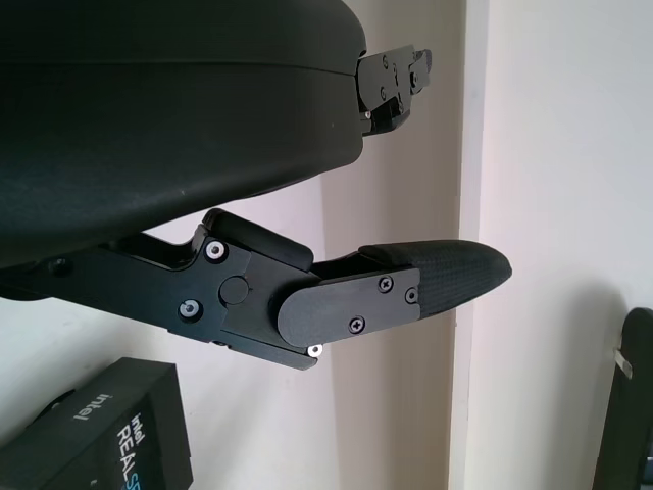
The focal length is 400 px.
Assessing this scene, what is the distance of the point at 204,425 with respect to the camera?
275mm

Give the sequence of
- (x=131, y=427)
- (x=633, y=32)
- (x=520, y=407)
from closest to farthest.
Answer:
(x=131, y=427) < (x=633, y=32) < (x=520, y=407)

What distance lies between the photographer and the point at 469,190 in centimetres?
43.3

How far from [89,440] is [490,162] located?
0.445 m

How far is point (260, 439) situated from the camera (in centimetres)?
35.6

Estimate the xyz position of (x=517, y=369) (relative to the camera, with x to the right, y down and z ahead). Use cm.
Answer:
(25.5, 16.9, 52.8)

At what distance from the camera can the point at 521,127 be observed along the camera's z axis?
1.447 ft

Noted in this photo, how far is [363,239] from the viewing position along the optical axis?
19.54 inches

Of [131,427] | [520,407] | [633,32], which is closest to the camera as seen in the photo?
[131,427]

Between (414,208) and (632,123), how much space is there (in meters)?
0.241

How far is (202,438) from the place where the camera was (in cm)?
27.3

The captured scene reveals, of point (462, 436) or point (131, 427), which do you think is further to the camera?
point (462, 436)

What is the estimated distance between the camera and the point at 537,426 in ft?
1.799

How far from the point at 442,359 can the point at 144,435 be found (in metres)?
0.426

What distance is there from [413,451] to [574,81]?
52.5 cm

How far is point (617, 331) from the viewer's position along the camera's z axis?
48.9 centimetres

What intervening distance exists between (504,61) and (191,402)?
44.0 cm

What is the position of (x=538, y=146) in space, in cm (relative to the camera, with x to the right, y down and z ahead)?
(23.7, -10.7, 44.5)

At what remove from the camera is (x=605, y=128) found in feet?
1.398

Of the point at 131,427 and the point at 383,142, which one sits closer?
the point at 131,427

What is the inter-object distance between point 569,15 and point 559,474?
58.9cm

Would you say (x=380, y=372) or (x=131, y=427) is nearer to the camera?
(x=131, y=427)

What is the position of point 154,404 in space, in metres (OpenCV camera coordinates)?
(-0.078, 0.074, 0.180)
